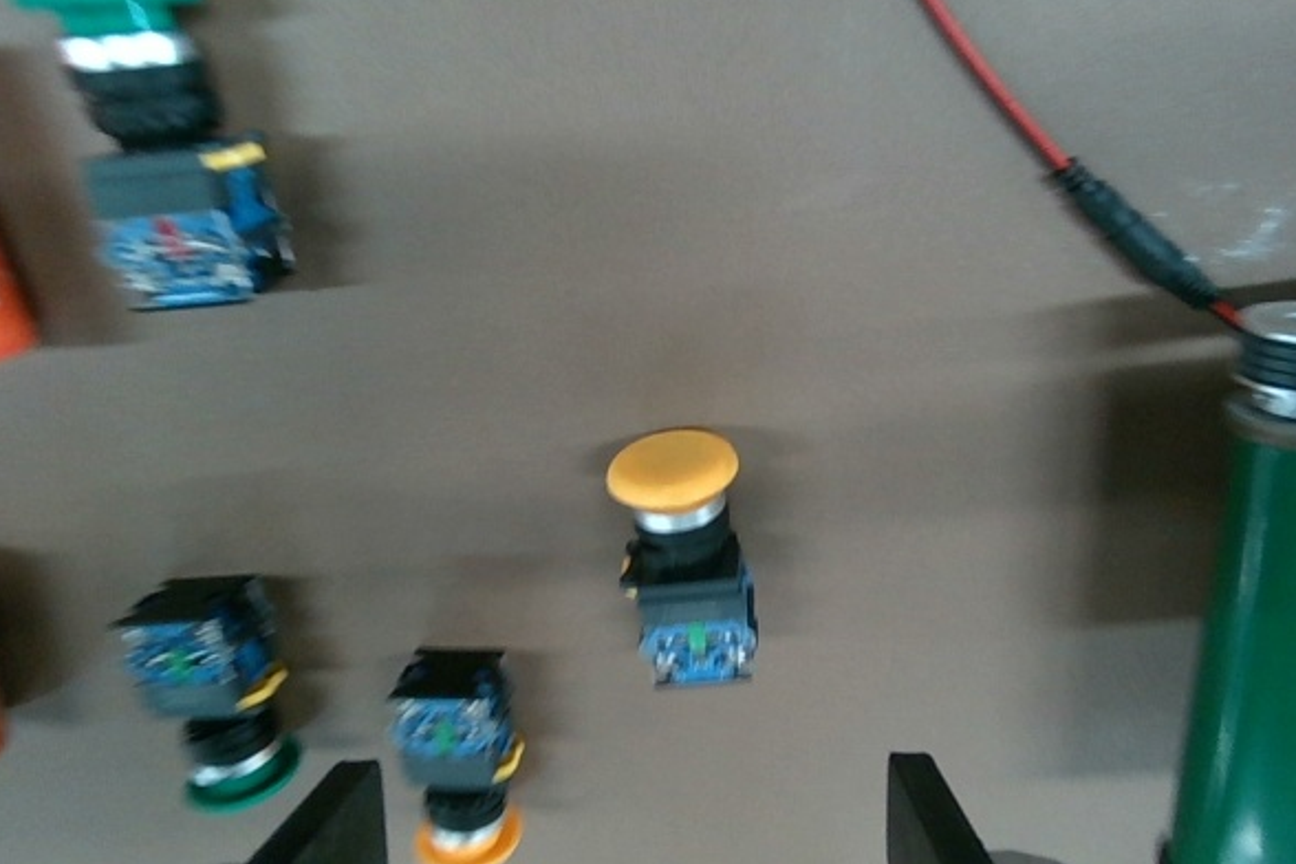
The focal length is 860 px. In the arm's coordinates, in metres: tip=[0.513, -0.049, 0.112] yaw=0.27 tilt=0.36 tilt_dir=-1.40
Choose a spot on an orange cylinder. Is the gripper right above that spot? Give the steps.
Orange cylinder: pixel (9, 327)
Going straight down, the gripper lands at: (670, 527)
Error right in the image: about -0.184 m
Error up in the image: about 0.058 m
Image right, in the arm's axes = (cos(yaw), sin(yaw)) = (cos(0.27), sin(0.27)) = (0.964, 0.267)
Image up, in the arm's axes = (-sin(yaw), cos(yaw)) = (-0.267, 0.964)
Move = error right * image right + error up * image up = -0.184 * (0.964, 0.267) + 0.058 * (-0.267, 0.964) = (-0.193, 0.007) m
Target = tip + move = (0.513, -0.049) + (-0.193, 0.007) = (0.320, -0.042) m
Length of the move = sqrt((-0.193)^2 + 0.007^2) = 0.193 m
Lined up (within 0.02 m)? 0.193 >= 0.02, so no
